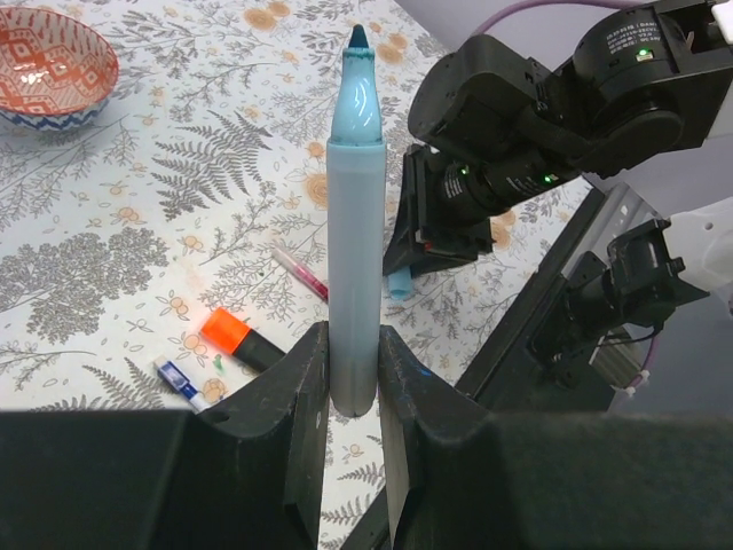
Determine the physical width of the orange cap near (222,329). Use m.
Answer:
Roughly 0.032 m.
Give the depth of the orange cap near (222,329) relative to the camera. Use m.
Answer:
Roughly 0.363 m.
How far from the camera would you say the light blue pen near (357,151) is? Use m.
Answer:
The light blue pen near (357,151) sits about 0.101 m away.
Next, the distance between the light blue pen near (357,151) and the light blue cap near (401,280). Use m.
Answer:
It's about 0.346 m.
